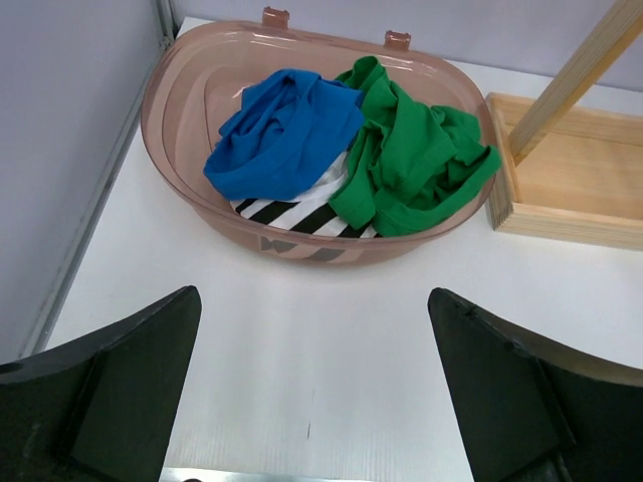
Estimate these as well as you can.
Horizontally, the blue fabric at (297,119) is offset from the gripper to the left.
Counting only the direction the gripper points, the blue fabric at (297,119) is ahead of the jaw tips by 29 centimetres.
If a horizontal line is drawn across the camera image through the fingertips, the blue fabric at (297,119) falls above it.
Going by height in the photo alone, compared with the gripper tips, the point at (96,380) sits lower.
